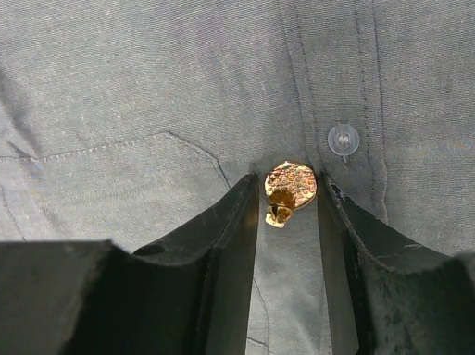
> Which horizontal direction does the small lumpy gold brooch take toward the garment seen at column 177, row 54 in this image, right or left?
left
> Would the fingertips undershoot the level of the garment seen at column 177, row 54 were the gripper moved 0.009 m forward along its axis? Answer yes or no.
yes
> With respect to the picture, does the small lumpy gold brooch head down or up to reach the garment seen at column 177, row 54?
up
